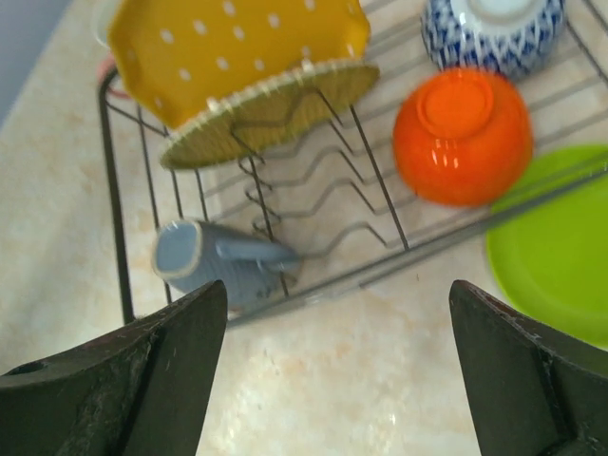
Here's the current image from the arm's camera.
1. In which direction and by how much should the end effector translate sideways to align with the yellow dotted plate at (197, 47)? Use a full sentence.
Taken left-right from the claw, the yellow dotted plate at (197, 47) is located 0.112 meters to the left.
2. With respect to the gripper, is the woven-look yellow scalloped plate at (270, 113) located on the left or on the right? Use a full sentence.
The lateral correction needed for the woven-look yellow scalloped plate at (270, 113) is to the left.
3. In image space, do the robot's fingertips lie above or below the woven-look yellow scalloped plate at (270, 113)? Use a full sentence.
In the image, the robot's fingertips are below the woven-look yellow scalloped plate at (270, 113).
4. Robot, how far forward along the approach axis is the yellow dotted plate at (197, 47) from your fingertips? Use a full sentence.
In the gripper's forward direction, the gap from the tips to the yellow dotted plate at (197, 47) measures 0.228 meters.
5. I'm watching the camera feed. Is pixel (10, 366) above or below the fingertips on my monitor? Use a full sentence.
In the picture, pixel (10, 366) is below the fingertips.
